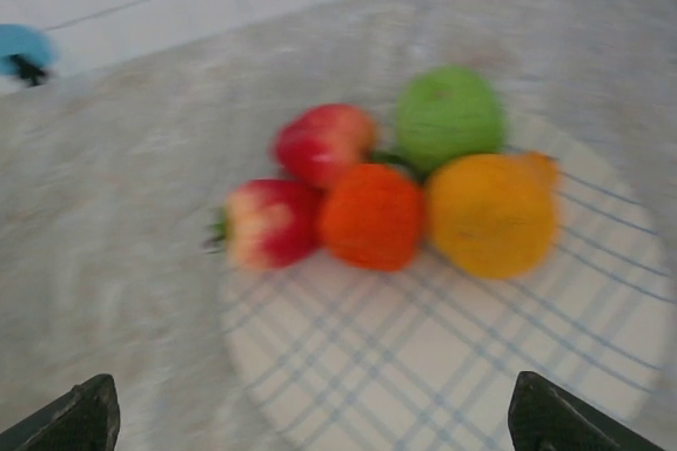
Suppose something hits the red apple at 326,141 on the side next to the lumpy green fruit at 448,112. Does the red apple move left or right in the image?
Left.
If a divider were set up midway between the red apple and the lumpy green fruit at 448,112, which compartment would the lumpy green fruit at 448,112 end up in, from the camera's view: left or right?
Right.
